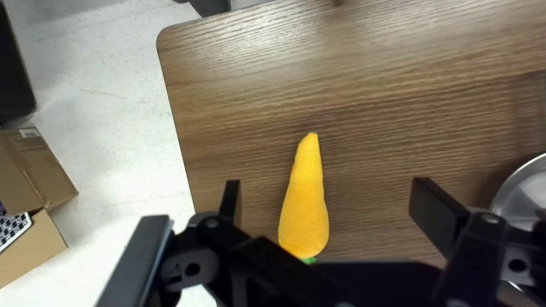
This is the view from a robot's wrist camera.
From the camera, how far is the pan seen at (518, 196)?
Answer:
0.277 m
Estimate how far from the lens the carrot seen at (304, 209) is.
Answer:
0.251 m
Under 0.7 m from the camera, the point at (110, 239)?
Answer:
No
